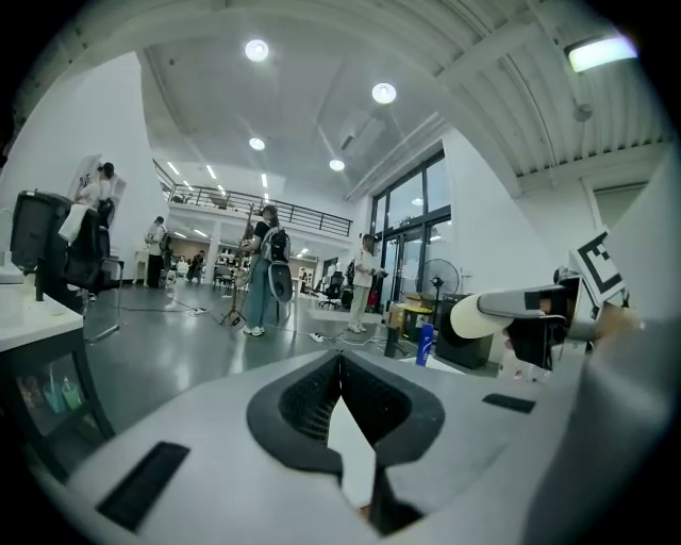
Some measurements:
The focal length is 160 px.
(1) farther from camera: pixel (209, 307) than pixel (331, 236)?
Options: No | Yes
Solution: No
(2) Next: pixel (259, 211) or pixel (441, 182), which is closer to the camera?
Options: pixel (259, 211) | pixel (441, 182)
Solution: pixel (441, 182)
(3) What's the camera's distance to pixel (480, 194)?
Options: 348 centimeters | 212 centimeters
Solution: 212 centimeters
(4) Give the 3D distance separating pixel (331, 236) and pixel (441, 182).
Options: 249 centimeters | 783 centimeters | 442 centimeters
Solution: 442 centimeters
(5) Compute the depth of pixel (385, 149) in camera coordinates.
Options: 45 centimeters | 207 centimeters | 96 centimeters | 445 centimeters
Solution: 445 centimeters
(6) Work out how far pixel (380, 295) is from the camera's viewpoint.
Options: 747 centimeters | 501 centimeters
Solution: 501 centimeters
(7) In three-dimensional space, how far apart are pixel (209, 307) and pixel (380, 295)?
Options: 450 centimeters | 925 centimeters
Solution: 450 centimeters
